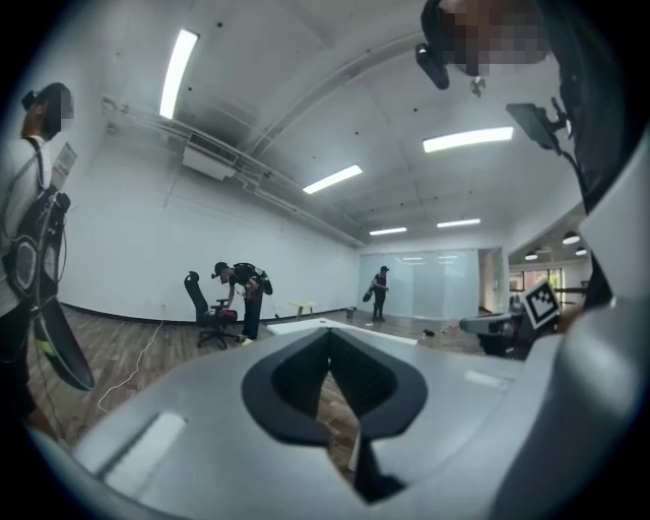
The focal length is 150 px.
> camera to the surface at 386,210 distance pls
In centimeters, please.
458.9 cm
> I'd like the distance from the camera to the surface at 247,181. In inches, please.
96.6 in
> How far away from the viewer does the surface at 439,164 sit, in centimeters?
250.6 cm
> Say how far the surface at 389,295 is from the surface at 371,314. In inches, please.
35.8 in
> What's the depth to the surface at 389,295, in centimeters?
498.3 cm
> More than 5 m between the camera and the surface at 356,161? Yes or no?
No
